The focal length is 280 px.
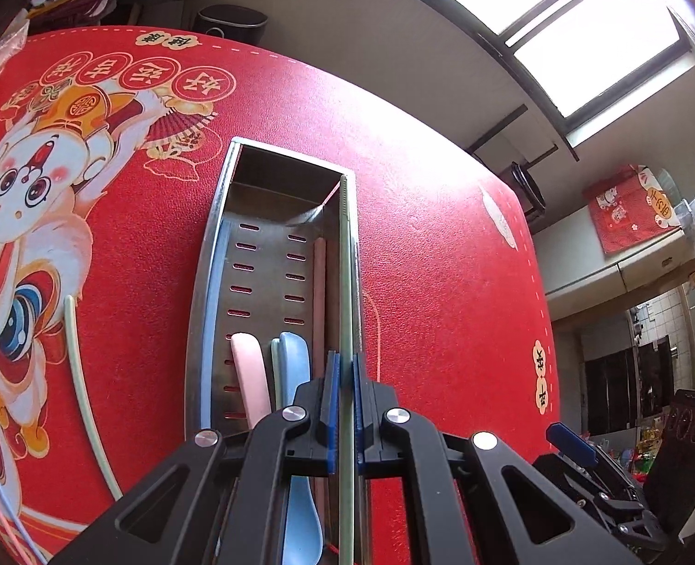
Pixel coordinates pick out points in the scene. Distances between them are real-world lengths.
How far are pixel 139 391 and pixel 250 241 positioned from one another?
12.5 centimetres

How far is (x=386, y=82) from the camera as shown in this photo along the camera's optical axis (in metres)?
0.94

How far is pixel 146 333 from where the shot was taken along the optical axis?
0.14 meters

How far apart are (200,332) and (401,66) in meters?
1.18

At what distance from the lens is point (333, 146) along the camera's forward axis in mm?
275

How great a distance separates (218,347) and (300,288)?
0.07 meters

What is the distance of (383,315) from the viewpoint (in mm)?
227

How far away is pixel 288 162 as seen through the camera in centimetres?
19.0

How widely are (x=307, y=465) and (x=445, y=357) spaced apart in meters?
0.21

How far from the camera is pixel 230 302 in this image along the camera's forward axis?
169 mm

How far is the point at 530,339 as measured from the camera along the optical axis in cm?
35.2

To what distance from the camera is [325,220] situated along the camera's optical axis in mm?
224

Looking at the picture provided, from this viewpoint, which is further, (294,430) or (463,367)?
(463,367)

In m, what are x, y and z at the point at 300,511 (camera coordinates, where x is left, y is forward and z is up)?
(0.026, 0.119, -0.127)

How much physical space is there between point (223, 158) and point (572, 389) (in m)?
3.45

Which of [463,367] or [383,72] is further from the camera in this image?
[383,72]

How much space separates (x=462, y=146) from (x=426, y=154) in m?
1.07

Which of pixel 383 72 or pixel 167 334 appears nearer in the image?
pixel 167 334

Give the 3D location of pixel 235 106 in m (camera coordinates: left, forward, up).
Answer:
(0.111, 0.230, 0.177)

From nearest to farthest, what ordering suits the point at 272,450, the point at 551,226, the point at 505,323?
the point at 272,450 < the point at 505,323 < the point at 551,226

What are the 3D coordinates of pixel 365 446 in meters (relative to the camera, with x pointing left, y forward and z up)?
(-0.005, 0.070, -0.046)

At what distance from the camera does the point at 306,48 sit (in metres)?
0.79

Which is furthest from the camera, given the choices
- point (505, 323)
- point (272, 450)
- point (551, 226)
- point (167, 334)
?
point (551, 226)
